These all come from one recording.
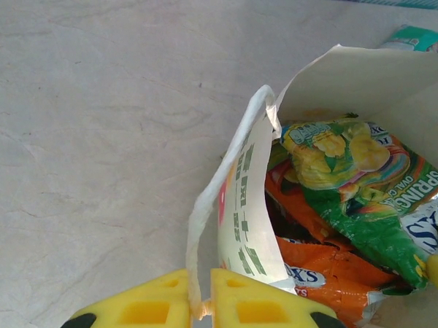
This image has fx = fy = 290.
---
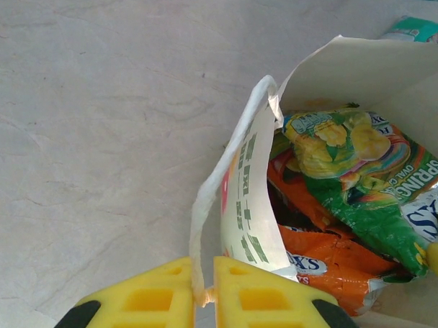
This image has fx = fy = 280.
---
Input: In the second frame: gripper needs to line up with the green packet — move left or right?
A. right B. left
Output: A
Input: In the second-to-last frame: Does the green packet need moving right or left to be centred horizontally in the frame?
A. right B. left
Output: B
